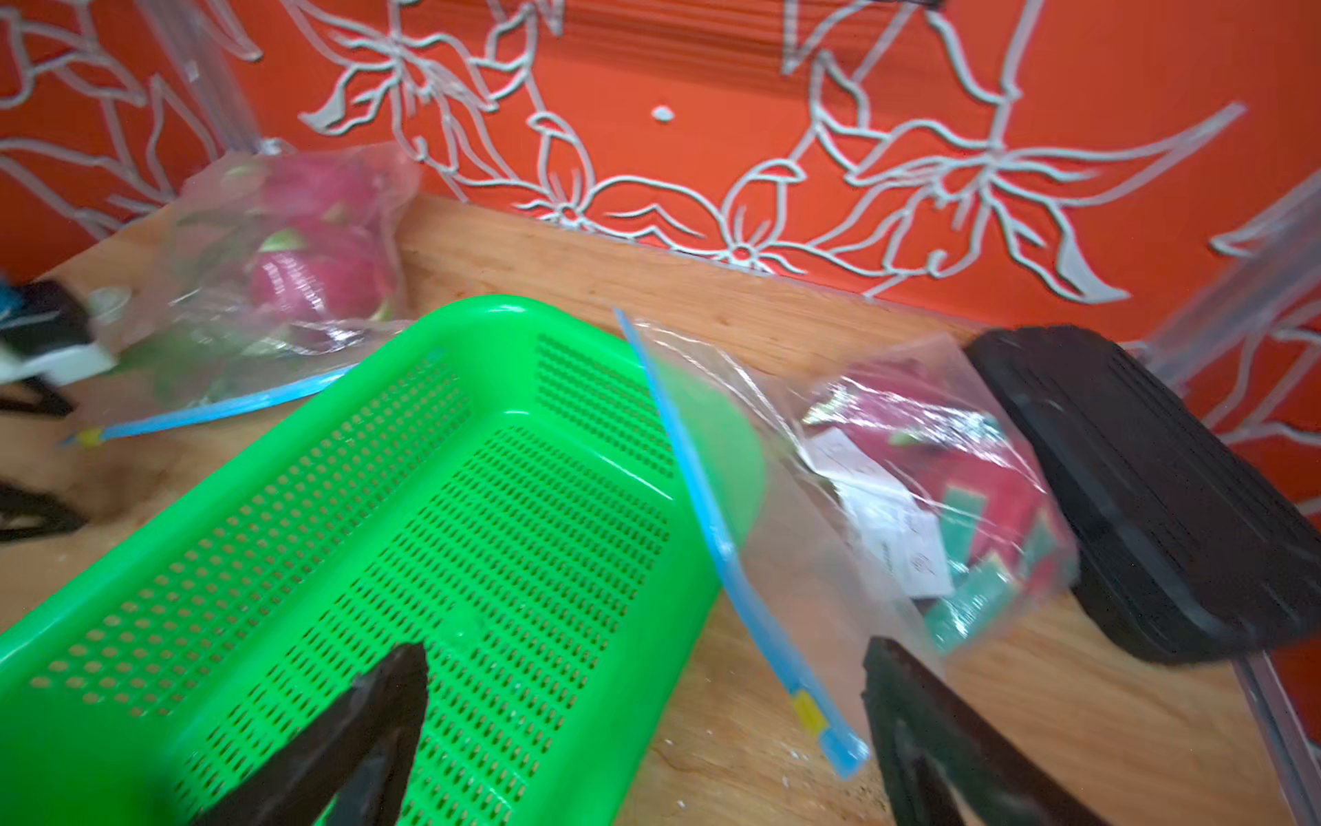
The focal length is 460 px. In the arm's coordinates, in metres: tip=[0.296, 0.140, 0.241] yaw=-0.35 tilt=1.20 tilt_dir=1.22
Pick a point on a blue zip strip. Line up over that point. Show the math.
Blue zip strip: pixel (846, 749)
Where the gripper would land: (646, 760)
Offset right in the image ≈ 0.077 m
Offset up in the image ≈ 0.002 m
Image right, in the arm's axes = (cos(yaw), sin(yaw)) = (cos(-0.35), sin(-0.35)) = (0.939, -0.343)
Image up, in the arm's axes = (-sin(yaw), cos(yaw)) = (0.343, 0.939)
Move = offset right × image right + offset up × image up = 0.077 × (0.939, -0.343) + 0.002 × (0.343, 0.939) = (0.073, -0.025) m
Target = tip + move = (0.296, 0.140) + (0.073, -0.025) = (0.369, 0.115) m
Distance to move = √(0.073² + (-0.025)²) = 0.077 m
Lined up to begin with (within 0.02 m)? 0.077 ≥ 0.02, so no
